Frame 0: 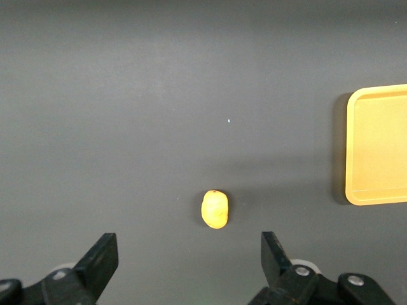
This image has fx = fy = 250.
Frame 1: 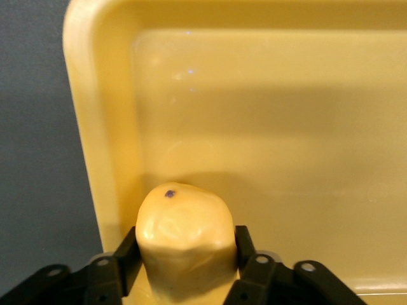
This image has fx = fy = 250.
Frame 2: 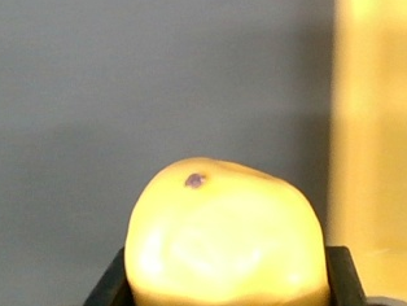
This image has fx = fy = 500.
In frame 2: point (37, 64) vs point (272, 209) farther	point (37, 64)
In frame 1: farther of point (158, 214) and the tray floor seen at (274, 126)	tray floor seen at (274, 126)
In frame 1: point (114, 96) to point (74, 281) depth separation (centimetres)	2.6
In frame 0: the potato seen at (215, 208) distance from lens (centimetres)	54.1
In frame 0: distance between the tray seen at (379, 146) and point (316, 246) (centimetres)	27.7
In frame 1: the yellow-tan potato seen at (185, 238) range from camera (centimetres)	12.0
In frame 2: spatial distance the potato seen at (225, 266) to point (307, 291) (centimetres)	2.4
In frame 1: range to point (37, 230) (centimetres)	18.2
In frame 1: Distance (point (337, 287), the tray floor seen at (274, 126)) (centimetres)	9.4
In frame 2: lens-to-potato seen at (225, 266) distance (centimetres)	12.9
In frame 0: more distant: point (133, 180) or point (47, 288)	point (133, 180)
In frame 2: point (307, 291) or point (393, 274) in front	point (307, 291)
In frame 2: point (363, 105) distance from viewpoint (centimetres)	25.6
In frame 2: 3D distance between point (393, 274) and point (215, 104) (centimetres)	14.6
